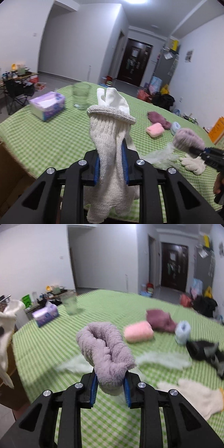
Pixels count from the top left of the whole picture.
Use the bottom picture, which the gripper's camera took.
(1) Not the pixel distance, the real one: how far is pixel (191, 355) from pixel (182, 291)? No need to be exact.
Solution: It comes to 4.82 metres.
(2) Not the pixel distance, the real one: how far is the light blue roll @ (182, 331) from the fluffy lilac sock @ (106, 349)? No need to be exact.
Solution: It comes to 0.30 metres.
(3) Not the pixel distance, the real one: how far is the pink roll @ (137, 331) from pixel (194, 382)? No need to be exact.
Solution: It comes to 0.23 metres.
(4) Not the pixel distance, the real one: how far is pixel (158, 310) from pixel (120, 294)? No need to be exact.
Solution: It comes to 0.39 metres.
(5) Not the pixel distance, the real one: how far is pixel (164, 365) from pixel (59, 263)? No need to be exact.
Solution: It comes to 3.00 metres.
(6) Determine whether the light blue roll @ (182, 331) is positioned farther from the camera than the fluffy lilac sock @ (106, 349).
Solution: Yep
